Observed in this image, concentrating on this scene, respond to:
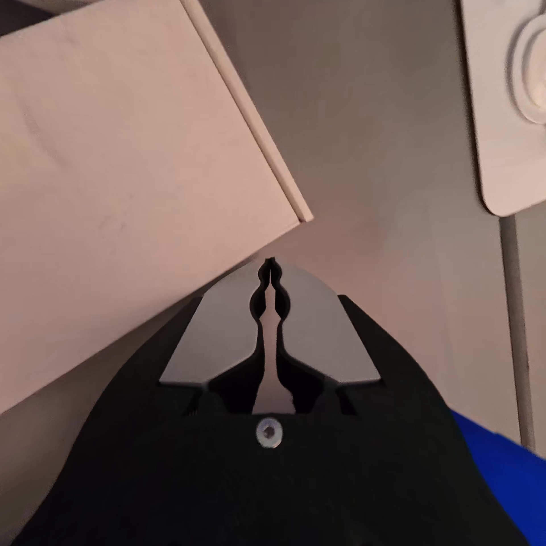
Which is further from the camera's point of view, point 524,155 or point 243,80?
point 524,155

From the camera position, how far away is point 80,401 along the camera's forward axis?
142 mm

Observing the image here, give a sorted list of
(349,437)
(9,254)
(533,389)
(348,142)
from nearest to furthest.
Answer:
(349,437)
(9,254)
(348,142)
(533,389)

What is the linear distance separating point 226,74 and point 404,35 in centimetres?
17.2

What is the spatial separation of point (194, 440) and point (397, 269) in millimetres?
197

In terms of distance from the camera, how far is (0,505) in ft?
0.45

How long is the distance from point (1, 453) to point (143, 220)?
171 millimetres

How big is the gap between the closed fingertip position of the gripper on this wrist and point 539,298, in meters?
0.32

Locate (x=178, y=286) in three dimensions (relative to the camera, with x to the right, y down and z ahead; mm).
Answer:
(-40, 6, 98)

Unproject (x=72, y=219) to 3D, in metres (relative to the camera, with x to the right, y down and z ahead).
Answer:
(-0.074, -0.020, 0.085)

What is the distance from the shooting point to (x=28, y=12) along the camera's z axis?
114 mm

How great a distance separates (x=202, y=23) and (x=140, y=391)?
0.13m

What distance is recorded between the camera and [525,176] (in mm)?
220

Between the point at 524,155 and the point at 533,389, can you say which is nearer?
the point at 524,155

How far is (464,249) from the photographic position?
0.21 meters

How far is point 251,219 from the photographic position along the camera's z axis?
0.10 meters

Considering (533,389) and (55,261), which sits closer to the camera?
(55,261)

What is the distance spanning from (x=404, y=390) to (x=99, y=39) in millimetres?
150

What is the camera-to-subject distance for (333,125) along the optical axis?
0.17m

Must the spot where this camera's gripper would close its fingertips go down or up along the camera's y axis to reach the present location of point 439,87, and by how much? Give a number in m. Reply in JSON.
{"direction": "up", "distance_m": 0.144}

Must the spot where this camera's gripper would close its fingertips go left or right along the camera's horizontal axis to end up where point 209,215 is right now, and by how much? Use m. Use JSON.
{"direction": "left", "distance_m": 0.026}

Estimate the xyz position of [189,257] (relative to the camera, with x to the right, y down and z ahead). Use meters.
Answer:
(-0.036, -0.007, 0.097)

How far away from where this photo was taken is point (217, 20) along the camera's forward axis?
0.14 meters

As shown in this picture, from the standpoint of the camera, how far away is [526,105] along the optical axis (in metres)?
0.20

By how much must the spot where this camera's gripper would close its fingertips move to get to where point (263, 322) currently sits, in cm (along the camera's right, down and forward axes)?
(-0.6, 4.3, 2.4)

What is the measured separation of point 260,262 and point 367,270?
108 millimetres

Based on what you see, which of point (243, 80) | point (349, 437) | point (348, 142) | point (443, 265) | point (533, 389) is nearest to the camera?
point (349, 437)
